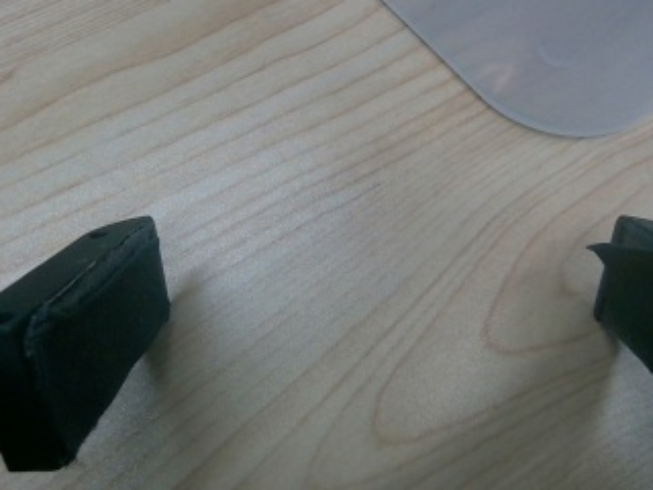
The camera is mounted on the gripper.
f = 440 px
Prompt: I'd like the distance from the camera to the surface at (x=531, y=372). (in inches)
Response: 3.6 in

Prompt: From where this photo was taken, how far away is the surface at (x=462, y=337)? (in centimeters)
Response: 9.5 cm

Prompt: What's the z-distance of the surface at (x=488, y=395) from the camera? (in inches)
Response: 3.6 in

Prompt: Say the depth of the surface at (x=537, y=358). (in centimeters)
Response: 9.3 cm

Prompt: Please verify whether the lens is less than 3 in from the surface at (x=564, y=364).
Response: no

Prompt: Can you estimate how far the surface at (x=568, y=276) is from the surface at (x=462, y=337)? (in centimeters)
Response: 3.0 cm

